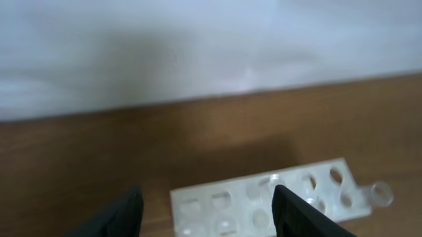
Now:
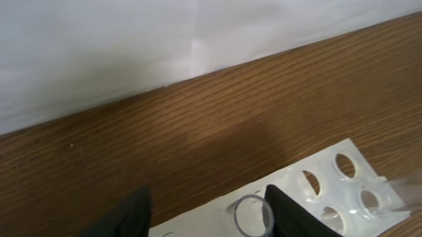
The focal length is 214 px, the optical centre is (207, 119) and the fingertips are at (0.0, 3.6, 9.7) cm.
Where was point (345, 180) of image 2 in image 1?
[334, 185]
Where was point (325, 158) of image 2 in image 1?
[324, 168]
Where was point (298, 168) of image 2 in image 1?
[304, 171]
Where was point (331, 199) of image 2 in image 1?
[322, 193]
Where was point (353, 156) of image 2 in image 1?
[343, 171]
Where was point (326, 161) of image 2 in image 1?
[324, 170]
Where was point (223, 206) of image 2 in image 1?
[253, 182]
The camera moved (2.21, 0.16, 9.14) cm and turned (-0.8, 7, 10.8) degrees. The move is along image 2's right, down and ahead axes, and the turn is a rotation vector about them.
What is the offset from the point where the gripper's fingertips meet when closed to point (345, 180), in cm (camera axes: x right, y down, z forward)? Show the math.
Same point in image 1: (334, 185)
Lens distortion: small
Corrected for the turn = (334, 185) rotated by (0.8, -7, -10.8) degrees = (310, 157)
Shift in x = 310 − 345 = -35 px
Pixels from centre = 310 − 207 = 103 px
Depth = (focal length × move right − pixels from centre × move ahead) / shift = (214 × 2.21 − 103 × 9.14) / (-35) = (472.94 − 941.42) / (-35) = -468.48 / (-35) = 13.4 cm
Right of the camera = (x − centre x) × depth / focal length = (345 − 207) × 13.4 / 214 = 8.6 cm
Down from the camera = (y − centre y) × depth / focal length = (180 − 119) × 13.4 / 214 = 3.8 cm
From the fingertips = (right, down, depth) − fingertips = (8.6, 3.8, 13.4) − (0.0, 3.6, 9.7) = (8.6, 0.2, 3.7) cm
Between the fingers? no
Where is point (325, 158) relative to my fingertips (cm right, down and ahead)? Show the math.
Same point in image 1: (324, 168)
Lens distortion: small
Corrected for the turn = (324, 168) rotated by (0.8, -7, -10.8) degrees = (298, 143)
Shift in x = 298 − 325 = -27 px
Pixels from centre = 298 − 207 = 91 px
Depth = (focal length × move right − pixels from centre × move ahead) / shift = (214 × 2.21 − 91 × 9.14) / (-27) = (472.94 − 831.74) / (-27) = -358.8 / (-27) = 13.3 cm
Right of the camera = (x − centre x) × depth / focal length = (325 − 207) × 13.3 / 214 = 7.3 cm
Down from the camera = (y − centre y) × depth / focal length = (158 − 119) × 13.3 / 214 = 2.4 cm
From the fingertips = (right, down, depth) − fingertips = (7.3, 2.4, 13.3) − (0.0, 3.6, 9.7) = (7.3, -1.2, 3.6) cm
Between the fingers? no
